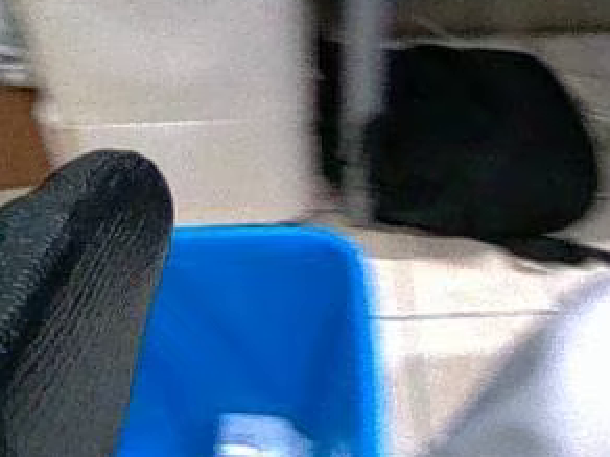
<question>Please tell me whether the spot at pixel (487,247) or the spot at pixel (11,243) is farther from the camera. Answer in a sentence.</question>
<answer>The spot at pixel (487,247) is further away.</answer>
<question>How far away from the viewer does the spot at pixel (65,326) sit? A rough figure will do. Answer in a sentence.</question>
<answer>The camera is 7 centimetres from the spot at pixel (65,326).</answer>
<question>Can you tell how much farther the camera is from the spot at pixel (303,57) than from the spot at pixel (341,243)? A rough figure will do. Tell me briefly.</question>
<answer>By about 26 centimetres.</answer>
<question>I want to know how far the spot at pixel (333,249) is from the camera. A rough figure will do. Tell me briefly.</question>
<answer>66 centimetres or so.</answer>
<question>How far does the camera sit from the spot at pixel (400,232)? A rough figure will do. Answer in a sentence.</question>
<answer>I'd say 110 centimetres.</answer>
